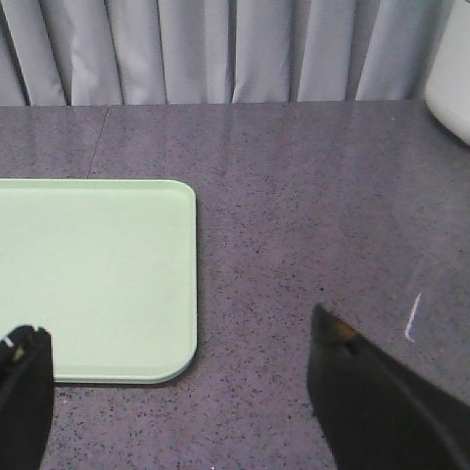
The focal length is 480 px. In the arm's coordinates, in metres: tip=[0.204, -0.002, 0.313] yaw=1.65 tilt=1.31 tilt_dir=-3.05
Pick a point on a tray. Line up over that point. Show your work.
Tray: pixel (88, 259)
Where the gripper would land: below the picture
Gap right in the picture ≈ -0.091 m
Gap up in the picture ≈ 0.276 m
Picture right, in the arm's axes = (cos(yaw), sin(yaw)) = (cos(1.65), sin(1.65)) = (-0.079, 0.997)
Picture up, in the arm's axes = (-sin(yaw), cos(yaw)) = (-0.997, -0.079)
Move = gap right × picture right + gap up × picture up = -0.091 × (-0.079, 0.997) + 0.276 × (-0.997, -0.079) = (-0.268, -0.113) m
Goal = tip + move = (0.204, -0.002) + (-0.268, -0.113) = (-0.064, -0.115) m
Length of the move = √((-0.268)² + (-0.113)²) = 0.291 m
Lined up to begin with (within 0.02 m)? 0.291 ≥ 0.02, so no
